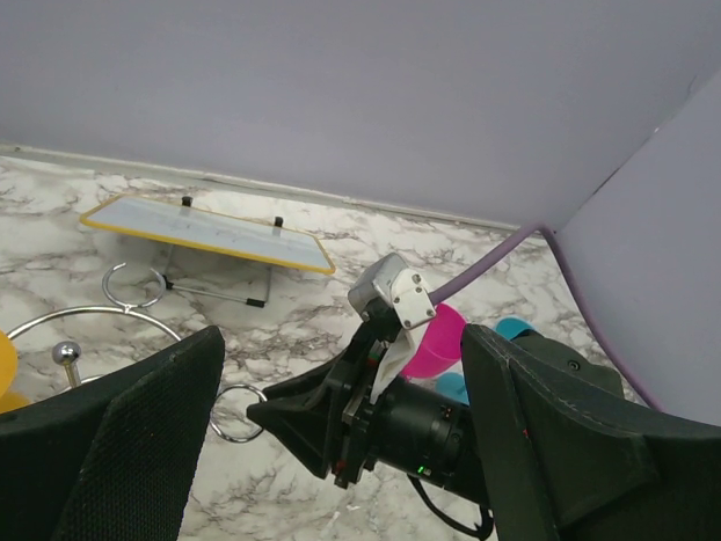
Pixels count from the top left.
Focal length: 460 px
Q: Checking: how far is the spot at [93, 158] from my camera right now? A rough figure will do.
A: 74 cm
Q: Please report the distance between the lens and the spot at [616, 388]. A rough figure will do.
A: 22 cm
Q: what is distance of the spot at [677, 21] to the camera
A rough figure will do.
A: 74 cm
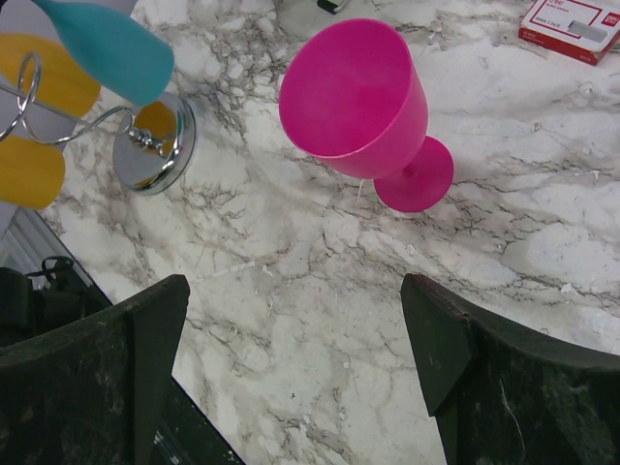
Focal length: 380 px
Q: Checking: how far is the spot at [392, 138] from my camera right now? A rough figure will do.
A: 21 cm
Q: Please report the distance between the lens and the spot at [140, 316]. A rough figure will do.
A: 11 cm
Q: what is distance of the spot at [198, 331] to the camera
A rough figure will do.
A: 45 cm
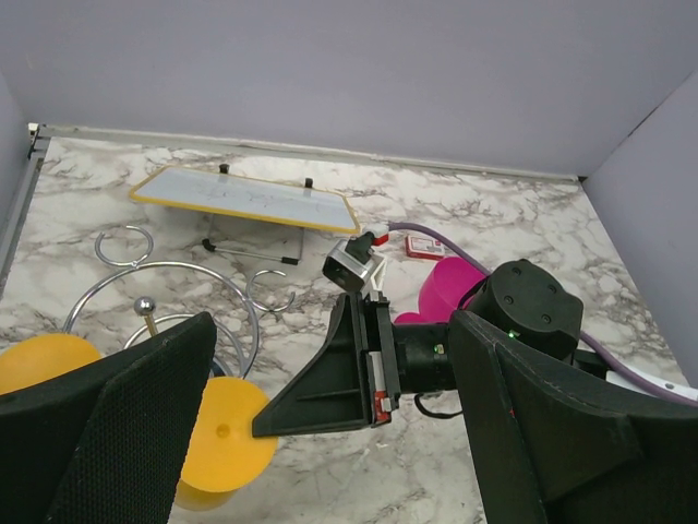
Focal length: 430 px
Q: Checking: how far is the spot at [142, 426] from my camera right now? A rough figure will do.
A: 10 cm
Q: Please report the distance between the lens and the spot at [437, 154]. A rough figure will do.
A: 92 cm
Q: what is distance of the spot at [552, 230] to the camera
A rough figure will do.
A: 91 cm
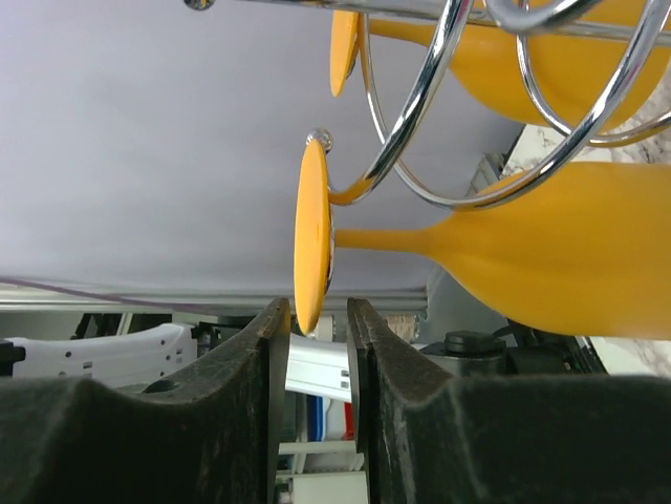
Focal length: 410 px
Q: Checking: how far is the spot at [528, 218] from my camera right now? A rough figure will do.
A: 16 cm
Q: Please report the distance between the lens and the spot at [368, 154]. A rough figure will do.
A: 53 cm
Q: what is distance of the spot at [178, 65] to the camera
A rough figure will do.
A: 42 cm
